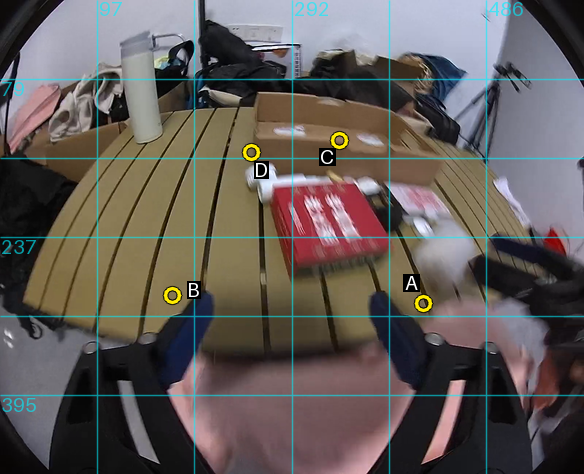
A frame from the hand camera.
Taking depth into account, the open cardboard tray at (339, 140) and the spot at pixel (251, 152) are 0.150 meters apart.
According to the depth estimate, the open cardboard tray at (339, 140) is 0.271 meters from the camera.
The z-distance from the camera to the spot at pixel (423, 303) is 0.211 meters.
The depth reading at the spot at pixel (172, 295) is 0.187 meters.
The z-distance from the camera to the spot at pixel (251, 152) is 0.351 meters.
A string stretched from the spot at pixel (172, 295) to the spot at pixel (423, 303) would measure 0.262 meters.
